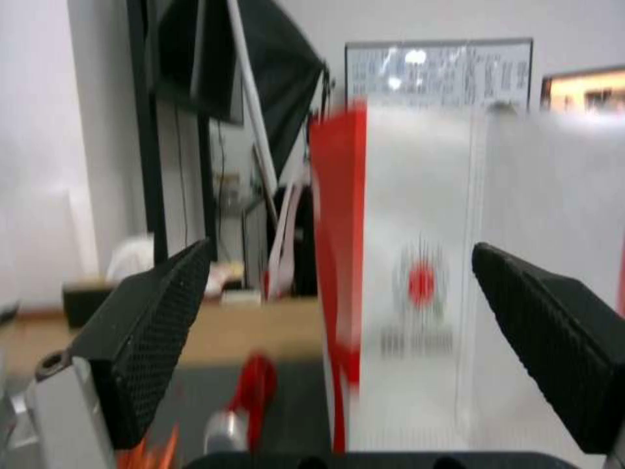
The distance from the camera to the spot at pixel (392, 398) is 10.4 in.
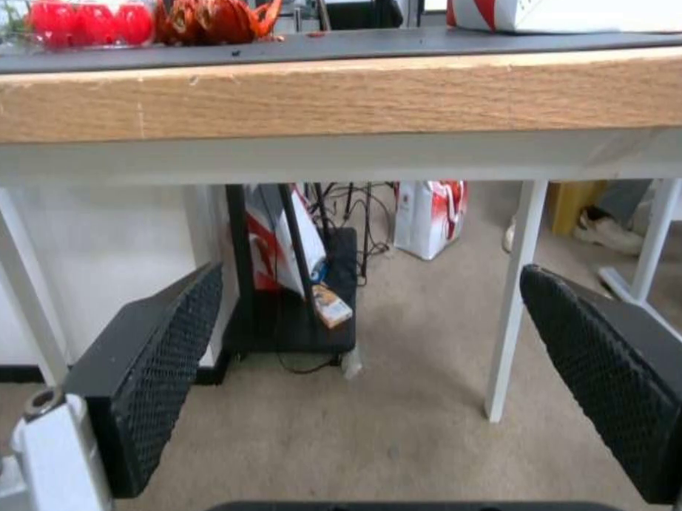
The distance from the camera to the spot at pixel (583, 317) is 3.7 in.
